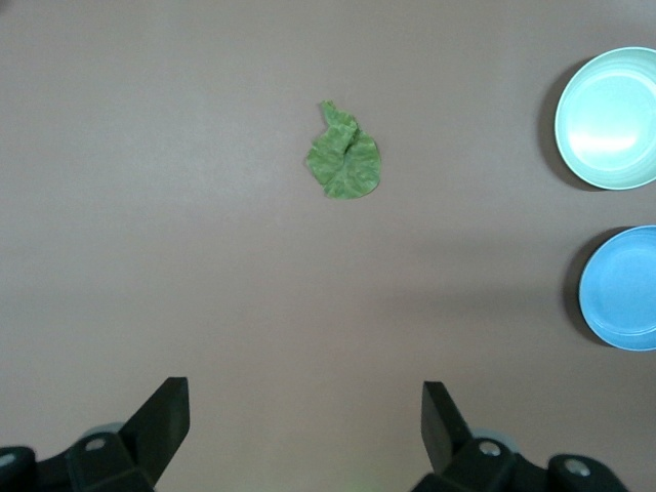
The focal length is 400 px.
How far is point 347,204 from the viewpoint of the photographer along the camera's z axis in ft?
2.040

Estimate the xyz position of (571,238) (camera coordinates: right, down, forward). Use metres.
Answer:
(0.378, -0.019, 0.620)

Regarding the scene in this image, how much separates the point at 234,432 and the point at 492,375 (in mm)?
448

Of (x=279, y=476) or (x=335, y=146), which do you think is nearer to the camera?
(x=335, y=146)

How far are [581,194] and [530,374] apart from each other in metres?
0.302

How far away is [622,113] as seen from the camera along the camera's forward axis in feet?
1.925

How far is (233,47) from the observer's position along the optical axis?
59.2 centimetres

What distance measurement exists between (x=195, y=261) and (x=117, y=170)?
187mm

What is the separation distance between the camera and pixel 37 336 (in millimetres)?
665

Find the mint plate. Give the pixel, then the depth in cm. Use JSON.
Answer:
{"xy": [610, 119], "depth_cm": 58.8}

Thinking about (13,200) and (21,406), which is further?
(21,406)

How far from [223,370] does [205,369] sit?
0.103ft

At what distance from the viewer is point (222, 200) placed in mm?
625

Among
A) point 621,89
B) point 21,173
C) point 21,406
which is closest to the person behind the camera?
point 621,89

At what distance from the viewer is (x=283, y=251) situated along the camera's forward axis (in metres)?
0.635

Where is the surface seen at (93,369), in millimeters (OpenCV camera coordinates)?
(-404, 203, 671)

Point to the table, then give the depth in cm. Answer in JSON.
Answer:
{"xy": [306, 411], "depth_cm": 67.3}

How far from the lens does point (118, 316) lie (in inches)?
25.83

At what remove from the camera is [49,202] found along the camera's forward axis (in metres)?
0.631
